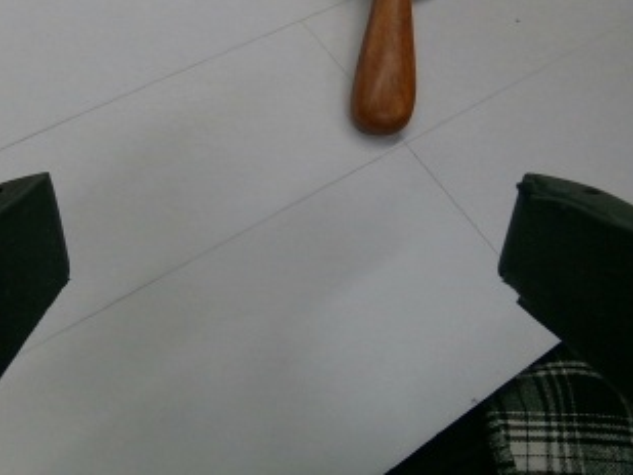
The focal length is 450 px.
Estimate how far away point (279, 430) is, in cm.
16.6
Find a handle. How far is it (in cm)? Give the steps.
Location: (384, 93)
Edges: (359, 59), (412, 59)
Size in the image = 412 - 359 = 53 px
Physical size: about 2.5 cm
Distance = focal length * physical size / size in the image = 450 * 2.5 / 53 = 21.2 cm
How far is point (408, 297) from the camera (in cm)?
18.8
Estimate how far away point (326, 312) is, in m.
0.184
